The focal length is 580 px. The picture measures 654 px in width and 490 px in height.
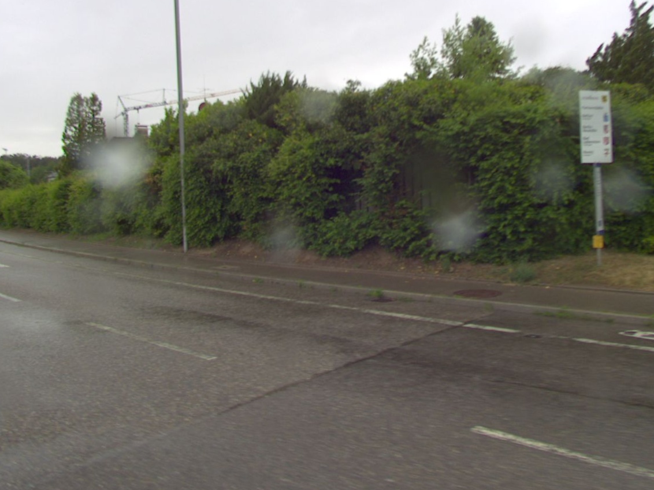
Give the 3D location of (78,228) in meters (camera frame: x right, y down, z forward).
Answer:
(-11.08, -0.74, 26.01)

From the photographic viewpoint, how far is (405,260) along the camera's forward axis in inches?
483

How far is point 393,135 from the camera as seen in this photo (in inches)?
507

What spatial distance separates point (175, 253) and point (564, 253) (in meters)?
12.6

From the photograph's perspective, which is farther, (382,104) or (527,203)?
(382,104)

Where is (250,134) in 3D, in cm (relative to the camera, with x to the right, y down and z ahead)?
(-217, -306, 1617)

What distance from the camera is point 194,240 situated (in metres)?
18.0

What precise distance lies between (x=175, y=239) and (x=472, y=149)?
1129 centimetres

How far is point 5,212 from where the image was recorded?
120ft

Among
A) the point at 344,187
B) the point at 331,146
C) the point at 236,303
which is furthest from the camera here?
the point at 236,303

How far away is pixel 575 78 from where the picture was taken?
12061 millimetres

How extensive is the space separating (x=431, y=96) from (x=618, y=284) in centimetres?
519

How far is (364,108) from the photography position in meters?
13.4

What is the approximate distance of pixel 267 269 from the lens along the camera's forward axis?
14.8 meters

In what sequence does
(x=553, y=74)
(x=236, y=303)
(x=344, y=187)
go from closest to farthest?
1. (x=553, y=74)
2. (x=344, y=187)
3. (x=236, y=303)

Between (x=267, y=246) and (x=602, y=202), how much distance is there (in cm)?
841

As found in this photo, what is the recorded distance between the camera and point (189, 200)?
57.4 feet

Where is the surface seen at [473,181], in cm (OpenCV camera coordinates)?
(306, -129, 1194)

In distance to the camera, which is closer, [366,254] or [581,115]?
[581,115]

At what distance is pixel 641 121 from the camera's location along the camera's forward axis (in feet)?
34.7

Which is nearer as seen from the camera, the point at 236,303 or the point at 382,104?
the point at 382,104

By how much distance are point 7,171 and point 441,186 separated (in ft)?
195

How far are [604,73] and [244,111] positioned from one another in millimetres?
10418
